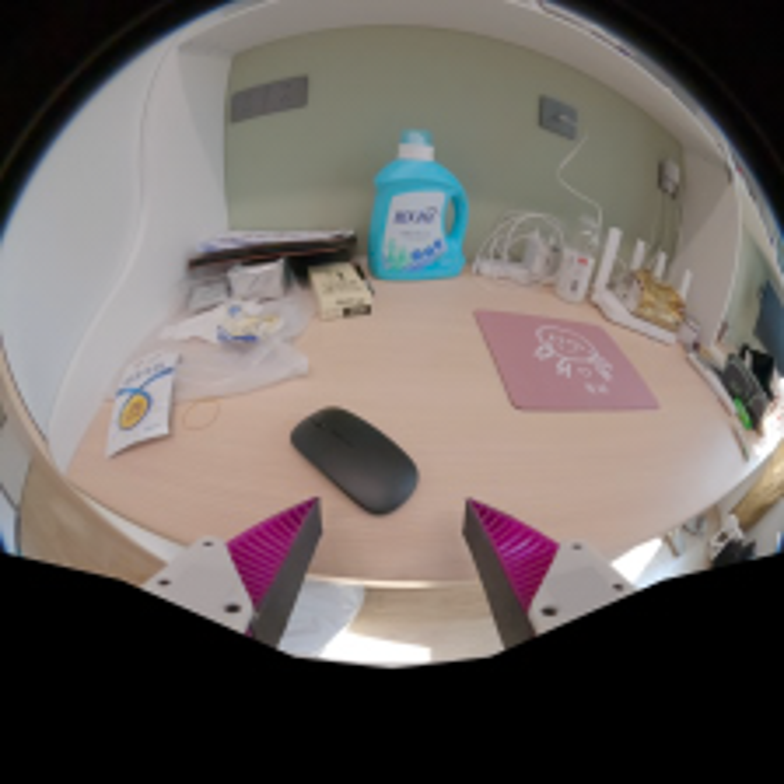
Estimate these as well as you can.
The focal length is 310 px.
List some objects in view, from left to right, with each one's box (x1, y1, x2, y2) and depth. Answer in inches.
- white packet: [105, 350, 178, 458], 10.7 in
- clear plastic bag: [130, 284, 315, 402], 12.1 in
- white packet: [189, 276, 231, 312], 16.2 in
- white packet: [228, 259, 287, 301], 16.4 in
- black computer mouse: [290, 406, 420, 514], 8.5 in
- small beige box: [308, 262, 371, 318], 16.3 in
- blue detergent bottle: [368, 130, 469, 280], 18.2 in
- pink mouse pad: [476, 312, 658, 410], 14.2 in

